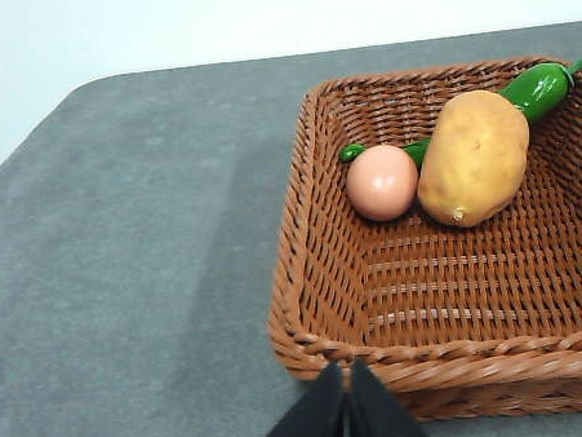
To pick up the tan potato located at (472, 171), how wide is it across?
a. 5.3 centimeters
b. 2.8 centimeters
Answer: a.
